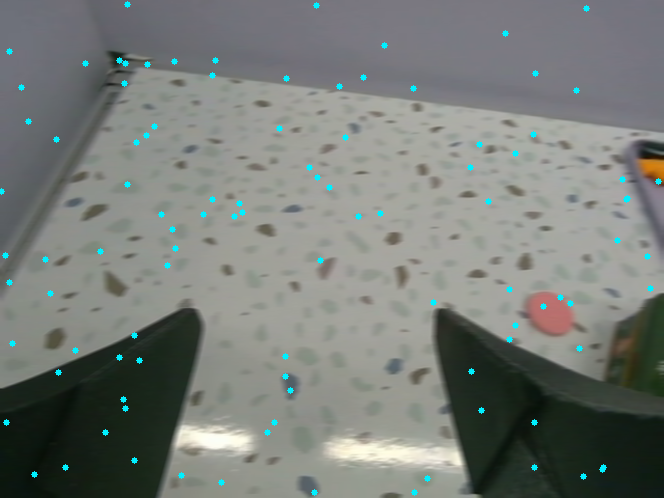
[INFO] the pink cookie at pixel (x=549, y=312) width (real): 4 centimetres
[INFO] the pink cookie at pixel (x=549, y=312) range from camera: 38 centimetres
